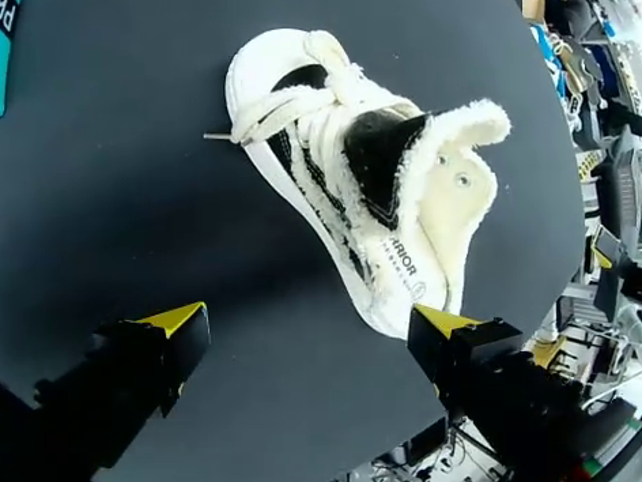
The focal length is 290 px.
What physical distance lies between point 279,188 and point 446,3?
0.349 meters

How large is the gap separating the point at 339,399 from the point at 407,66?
0.324 metres

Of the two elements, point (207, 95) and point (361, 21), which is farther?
point (361, 21)

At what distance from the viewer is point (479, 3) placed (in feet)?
0.952

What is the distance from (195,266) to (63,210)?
0.116m

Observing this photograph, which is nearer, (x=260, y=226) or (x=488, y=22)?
(x=260, y=226)

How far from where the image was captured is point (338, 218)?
0.506 ft

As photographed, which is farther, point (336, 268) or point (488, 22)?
point (488, 22)

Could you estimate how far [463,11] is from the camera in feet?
0.893

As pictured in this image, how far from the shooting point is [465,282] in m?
0.277

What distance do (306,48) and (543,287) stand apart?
1.514 feet

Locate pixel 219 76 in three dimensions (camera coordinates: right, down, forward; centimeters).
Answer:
(-7.7, -12.3, 18.2)

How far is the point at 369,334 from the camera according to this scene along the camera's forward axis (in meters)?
0.240

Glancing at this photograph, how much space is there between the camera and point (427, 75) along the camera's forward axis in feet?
0.809

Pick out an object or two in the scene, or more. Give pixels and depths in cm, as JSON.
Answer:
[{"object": "shoe", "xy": [363, 188], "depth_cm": 11.9}]

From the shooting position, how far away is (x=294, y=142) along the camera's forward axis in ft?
0.485

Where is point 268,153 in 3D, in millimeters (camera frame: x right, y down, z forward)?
(-33, -56, 175)

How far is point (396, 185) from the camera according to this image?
0.281 feet
